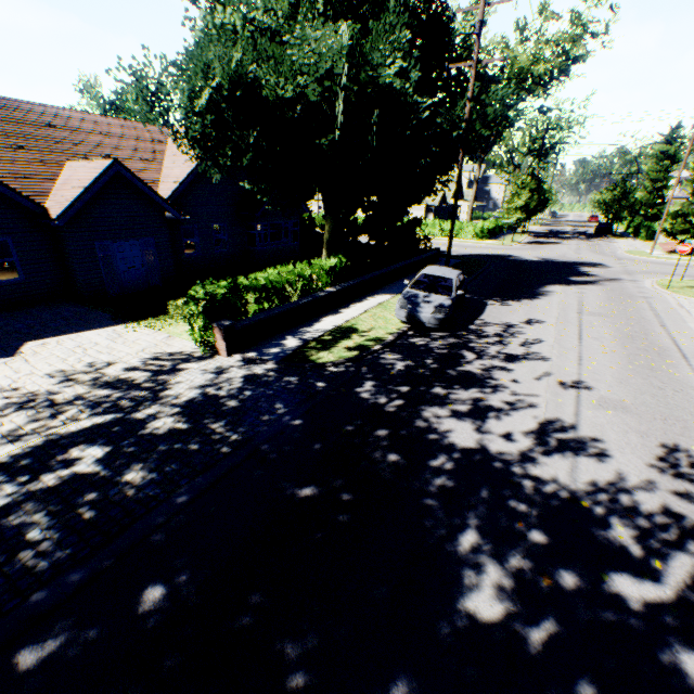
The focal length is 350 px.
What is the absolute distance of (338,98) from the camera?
11.2 metres

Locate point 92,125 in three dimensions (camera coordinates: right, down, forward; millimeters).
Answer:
(-12893, -11244, 17594)

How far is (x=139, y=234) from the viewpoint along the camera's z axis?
15.5 meters

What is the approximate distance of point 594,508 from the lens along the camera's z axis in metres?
5.26

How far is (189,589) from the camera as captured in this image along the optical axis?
4.04 m

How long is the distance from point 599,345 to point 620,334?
1.77 m

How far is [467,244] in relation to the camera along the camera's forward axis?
35.0m

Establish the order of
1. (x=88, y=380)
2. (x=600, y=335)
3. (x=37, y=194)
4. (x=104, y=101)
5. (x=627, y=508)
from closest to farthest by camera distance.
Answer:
(x=627, y=508) < (x=88, y=380) < (x=600, y=335) < (x=37, y=194) < (x=104, y=101)

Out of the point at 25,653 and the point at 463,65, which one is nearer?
the point at 25,653

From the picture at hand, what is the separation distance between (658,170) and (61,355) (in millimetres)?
73526

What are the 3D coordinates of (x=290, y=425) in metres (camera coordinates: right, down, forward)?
(-1.13, 1.56, 6.90)

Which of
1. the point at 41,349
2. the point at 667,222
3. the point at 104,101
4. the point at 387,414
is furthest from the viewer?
the point at 104,101

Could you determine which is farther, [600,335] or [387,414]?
[600,335]

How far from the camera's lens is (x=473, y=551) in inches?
179

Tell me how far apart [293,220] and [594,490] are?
22820mm

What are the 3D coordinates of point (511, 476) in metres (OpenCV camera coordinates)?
(2.75, 2.17, 5.81)

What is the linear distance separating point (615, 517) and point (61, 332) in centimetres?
1478

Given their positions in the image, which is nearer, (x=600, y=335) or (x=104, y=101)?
(x=600, y=335)

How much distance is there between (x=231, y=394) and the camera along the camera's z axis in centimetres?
787

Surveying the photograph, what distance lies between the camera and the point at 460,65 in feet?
45.4

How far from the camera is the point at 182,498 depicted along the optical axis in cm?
522

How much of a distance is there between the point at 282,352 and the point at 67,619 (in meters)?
6.85

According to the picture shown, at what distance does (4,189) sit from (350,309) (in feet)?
42.0
